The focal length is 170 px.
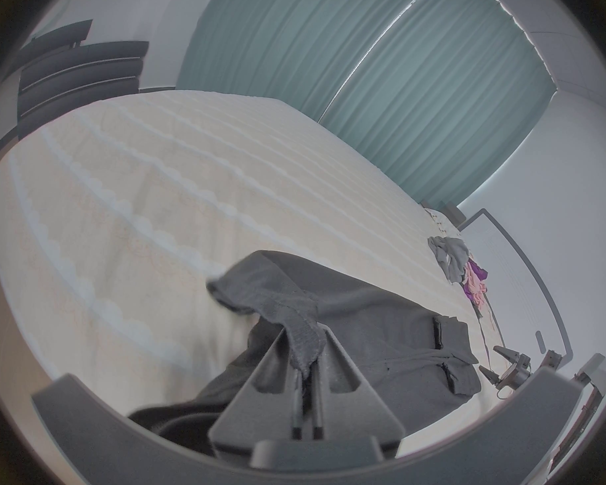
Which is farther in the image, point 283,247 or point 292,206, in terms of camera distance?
point 292,206

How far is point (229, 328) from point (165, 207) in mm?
133

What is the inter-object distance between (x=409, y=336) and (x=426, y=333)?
6.3 centimetres

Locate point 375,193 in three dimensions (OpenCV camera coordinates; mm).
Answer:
(270, -183, 594)

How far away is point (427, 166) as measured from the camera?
1.334 metres

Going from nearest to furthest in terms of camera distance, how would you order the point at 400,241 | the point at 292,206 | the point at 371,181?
the point at 292,206 → the point at 400,241 → the point at 371,181

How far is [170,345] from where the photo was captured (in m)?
0.090

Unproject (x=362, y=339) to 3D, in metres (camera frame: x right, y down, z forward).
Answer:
(0.064, 0.106, 0.166)

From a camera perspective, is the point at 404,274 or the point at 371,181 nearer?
the point at 404,274

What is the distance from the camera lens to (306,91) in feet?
3.825

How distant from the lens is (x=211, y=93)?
17.92 inches

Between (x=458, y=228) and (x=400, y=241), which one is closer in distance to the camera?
(x=400, y=241)

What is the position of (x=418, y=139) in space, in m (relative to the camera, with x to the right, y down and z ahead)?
(1.033, -0.922, 1.195)

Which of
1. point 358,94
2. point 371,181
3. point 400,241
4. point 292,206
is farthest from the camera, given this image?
point 358,94

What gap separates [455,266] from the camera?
0.497 meters

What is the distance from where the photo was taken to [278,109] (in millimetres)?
751

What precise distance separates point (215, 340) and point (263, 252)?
92mm

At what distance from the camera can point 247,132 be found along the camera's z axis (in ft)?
1.146

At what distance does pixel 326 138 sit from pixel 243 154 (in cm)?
70.6

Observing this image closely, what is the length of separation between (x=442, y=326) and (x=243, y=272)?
35.9 centimetres

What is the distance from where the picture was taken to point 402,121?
1143mm

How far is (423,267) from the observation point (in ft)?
1.388

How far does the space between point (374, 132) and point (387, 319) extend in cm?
159.7
